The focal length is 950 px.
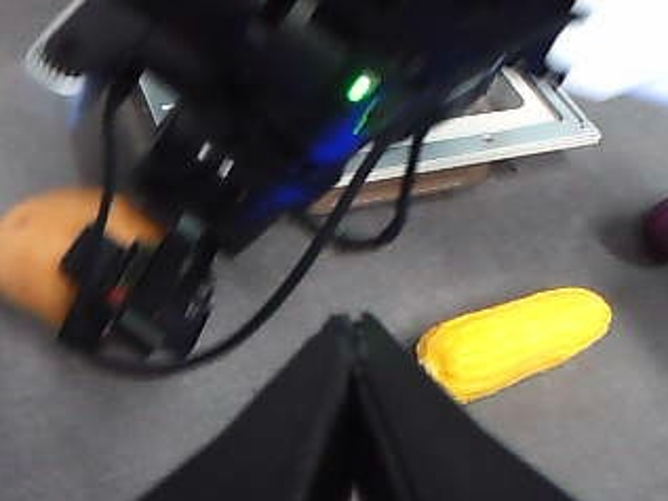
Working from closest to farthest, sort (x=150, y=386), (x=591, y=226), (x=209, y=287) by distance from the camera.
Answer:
(x=209, y=287) < (x=150, y=386) < (x=591, y=226)

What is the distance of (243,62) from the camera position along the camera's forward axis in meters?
0.339

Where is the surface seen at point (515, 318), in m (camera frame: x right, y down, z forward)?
(0.101, 0.038, 0.539)

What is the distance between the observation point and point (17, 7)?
677 millimetres

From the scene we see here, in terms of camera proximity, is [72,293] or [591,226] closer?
[72,293]

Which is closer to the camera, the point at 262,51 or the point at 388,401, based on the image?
the point at 388,401

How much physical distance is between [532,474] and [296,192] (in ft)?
1.019

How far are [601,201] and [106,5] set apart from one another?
430mm

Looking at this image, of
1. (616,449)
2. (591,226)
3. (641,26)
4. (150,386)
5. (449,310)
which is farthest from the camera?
(591,226)

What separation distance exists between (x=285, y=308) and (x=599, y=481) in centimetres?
19.6

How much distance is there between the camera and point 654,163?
0.703 metres

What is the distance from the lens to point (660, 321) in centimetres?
61.1

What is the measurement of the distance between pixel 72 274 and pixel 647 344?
35.0 centimetres

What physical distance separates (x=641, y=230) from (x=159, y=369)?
1.126 feet

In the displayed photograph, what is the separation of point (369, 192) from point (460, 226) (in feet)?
0.222

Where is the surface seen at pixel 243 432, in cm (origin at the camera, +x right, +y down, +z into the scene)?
(-0.9, 1.8, 9.7)

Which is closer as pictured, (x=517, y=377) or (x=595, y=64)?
(x=595, y=64)

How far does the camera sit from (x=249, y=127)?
14.50 inches

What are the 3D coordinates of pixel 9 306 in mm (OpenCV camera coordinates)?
(-175, 29, 526)

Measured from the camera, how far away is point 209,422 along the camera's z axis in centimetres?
50.8

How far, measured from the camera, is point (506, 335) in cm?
52.9

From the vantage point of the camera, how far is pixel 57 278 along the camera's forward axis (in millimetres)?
468

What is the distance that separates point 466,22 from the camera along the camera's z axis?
12.64 inches
